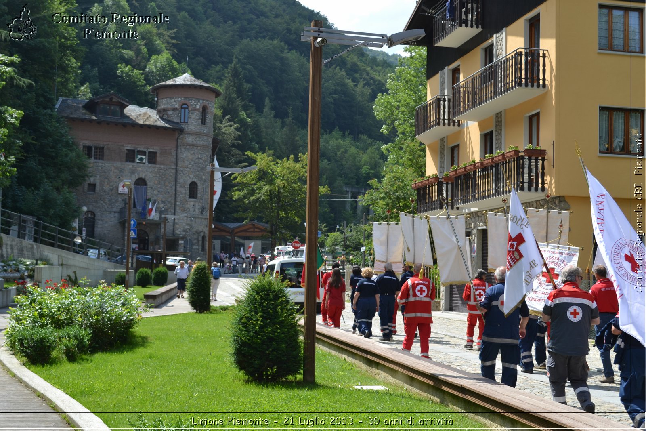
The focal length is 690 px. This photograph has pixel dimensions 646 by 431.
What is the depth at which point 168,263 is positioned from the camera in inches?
2035

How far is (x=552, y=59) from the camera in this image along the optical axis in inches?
795

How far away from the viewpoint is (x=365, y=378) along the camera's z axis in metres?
10.9

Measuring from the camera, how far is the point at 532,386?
10453 mm

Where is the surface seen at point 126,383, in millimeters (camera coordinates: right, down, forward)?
(-2682, 2304, 9383)

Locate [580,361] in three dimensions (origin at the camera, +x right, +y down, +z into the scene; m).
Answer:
(3.09, 1.75, 8.23)

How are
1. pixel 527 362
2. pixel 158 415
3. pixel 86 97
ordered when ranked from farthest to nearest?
pixel 86 97
pixel 527 362
pixel 158 415

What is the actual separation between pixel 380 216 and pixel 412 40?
2917 centimetres

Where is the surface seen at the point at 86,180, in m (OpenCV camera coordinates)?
(-19.50, -2.90, 56.56)

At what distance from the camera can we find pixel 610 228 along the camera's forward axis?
24.7 ft

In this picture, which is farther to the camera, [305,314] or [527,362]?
[527,362]

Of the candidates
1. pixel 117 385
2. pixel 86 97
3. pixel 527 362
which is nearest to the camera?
pixel 117 385

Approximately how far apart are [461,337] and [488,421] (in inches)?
423

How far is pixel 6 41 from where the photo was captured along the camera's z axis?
39656 mm

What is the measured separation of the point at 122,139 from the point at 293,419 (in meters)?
58.2

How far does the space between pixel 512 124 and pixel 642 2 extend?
5.20 m

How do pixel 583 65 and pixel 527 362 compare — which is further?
pixel 583 65

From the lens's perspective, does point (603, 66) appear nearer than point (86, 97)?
Yes

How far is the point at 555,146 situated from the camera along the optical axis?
782 inches

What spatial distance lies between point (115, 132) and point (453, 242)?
5244 centimetres

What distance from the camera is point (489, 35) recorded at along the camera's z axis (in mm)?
24562

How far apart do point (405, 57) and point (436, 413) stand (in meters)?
38.1

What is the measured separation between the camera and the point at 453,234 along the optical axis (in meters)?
14.9
